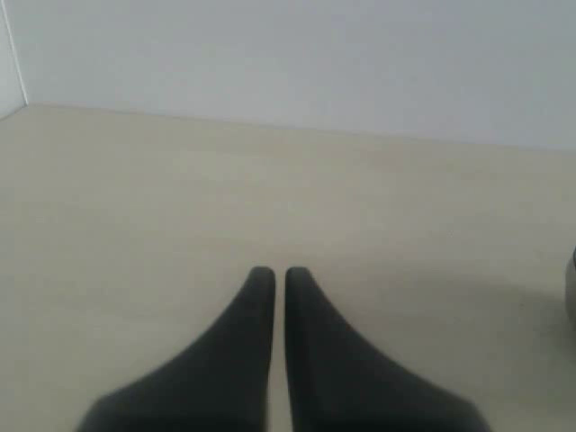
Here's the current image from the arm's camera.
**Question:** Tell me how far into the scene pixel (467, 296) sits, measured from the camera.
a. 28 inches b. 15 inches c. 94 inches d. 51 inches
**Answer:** b.

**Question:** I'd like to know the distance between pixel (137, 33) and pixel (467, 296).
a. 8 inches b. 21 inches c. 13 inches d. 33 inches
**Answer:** b.

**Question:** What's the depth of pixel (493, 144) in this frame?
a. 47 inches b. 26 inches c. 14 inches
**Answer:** b.

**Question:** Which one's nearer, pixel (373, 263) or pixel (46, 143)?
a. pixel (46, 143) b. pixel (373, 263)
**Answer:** b.

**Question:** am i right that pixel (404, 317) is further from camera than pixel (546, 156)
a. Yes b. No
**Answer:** b.

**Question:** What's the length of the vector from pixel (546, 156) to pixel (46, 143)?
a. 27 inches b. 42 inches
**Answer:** a.

